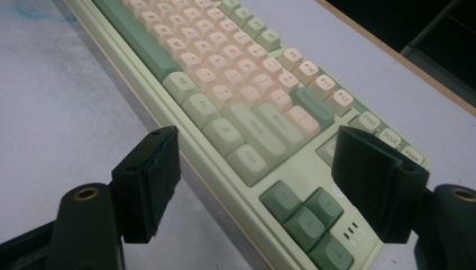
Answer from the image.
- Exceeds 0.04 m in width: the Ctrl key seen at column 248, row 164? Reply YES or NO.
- NO
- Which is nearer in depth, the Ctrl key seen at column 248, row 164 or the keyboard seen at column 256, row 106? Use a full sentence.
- Of the Ctrl key seen at column 248, row 164 and the keyboard seen at column 256, row 106, the lower depth value goes to the Ctrl key.
